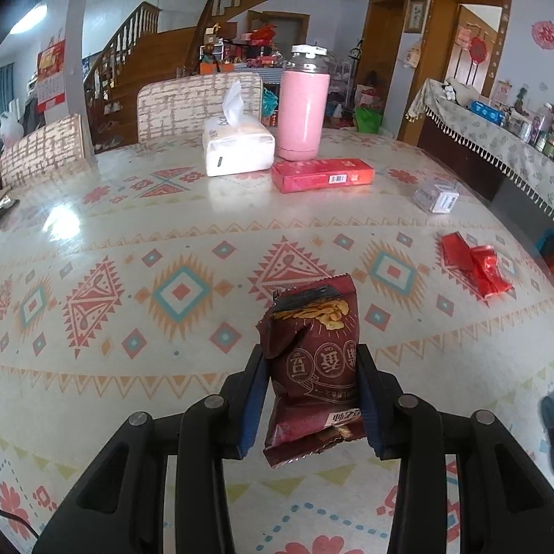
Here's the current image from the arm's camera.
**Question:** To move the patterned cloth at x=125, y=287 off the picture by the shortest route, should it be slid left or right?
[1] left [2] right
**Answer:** 1

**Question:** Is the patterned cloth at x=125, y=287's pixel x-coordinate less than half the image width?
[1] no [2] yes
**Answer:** 2

